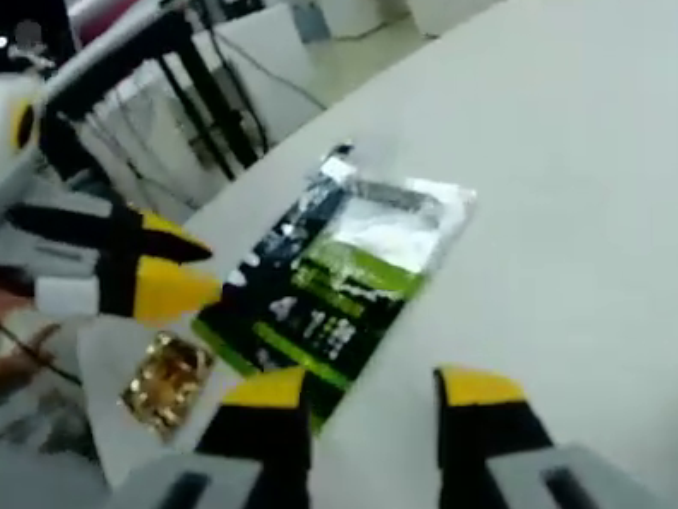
Out of the spot at <593, 362> and the spot at <348, 348>, which one is the farther away?
Answer:
spot at <348, 348>
I need to know which of the spot at <363, 273> and the spot at <452, 383> is farther from the camera.
Answer:
spot at <363, 273>
How far off is the spot at <339, 432> from the white table seen at <630, 129>? Give it in inches. Number only.
Answer:
10.5
